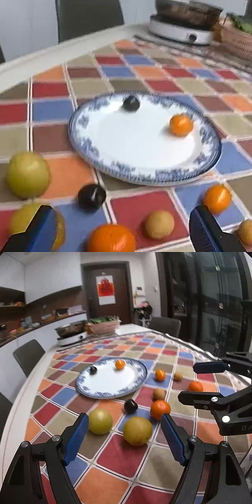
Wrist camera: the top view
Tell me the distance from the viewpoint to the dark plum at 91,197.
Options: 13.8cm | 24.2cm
24.2cm
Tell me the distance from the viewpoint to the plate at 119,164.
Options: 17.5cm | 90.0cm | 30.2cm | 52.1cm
30.2cm
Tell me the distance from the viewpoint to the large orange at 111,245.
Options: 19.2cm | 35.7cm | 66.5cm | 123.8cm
19.2cm
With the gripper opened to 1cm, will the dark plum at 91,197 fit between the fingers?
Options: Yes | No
No
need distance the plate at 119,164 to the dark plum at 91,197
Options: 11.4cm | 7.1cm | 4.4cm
7.1cm
